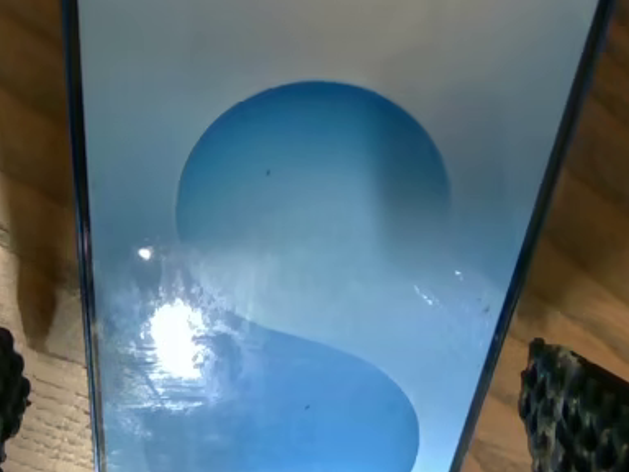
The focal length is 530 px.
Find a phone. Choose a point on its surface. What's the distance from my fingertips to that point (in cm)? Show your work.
Where the fingertips would meet: at (271, 375), depth: about 9.5 cm
Phone: at (331, 45), depth: about 7.2 cm
Forward = object depth - fingertip depth = 7.2 - 9.5 = -2.3 cm
Right of the fingertips: about 0.8 cm
Down from the fingertips: about -5.3 cm
Total distance = sqrt(forward^2 + right^2 + down^2) = sqrt((-2.3)^2 + 0.8^2 + (-5.3)^2) = 5.8 cm
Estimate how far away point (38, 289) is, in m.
0.099
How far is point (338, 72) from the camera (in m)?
0.074
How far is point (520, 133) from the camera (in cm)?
7.8
